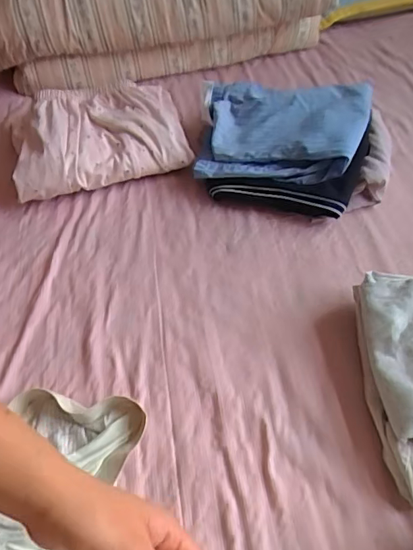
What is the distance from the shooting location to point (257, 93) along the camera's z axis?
0.77 meters

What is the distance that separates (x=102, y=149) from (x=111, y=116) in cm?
7.5

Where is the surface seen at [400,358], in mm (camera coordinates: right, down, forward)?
(216, 92, 527)

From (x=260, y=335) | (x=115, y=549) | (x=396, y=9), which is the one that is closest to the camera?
(x=115, y=549)

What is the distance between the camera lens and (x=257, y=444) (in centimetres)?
52.4

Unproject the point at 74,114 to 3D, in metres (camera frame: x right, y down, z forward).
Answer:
(-0.223, -0.271, 0.796)

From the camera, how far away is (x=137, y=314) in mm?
623

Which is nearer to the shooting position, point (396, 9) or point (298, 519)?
point (298, 519)

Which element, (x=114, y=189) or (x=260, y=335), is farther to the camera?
(x=114, y=189)

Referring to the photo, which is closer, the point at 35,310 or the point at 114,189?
the point at 35,310

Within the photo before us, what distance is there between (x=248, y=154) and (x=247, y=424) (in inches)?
15.46

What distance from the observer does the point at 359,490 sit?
0.49 meters

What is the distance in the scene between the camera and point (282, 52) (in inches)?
40.20

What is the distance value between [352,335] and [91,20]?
0.77m

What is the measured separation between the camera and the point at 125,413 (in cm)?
53.3

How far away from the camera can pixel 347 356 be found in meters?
0.58

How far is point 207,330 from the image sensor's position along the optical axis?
1.984ft

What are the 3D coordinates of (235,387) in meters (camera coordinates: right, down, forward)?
(0.034, 0.133, 0.565)

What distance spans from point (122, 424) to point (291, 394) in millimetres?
196

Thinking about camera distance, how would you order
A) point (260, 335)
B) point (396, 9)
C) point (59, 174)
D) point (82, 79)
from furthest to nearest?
point (396, 9) → point (82, 79) → point (59, 174) → point (260, 335)

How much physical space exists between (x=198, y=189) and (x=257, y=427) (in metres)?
0.38

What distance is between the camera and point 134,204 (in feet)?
2.40

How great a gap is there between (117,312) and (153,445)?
181mm
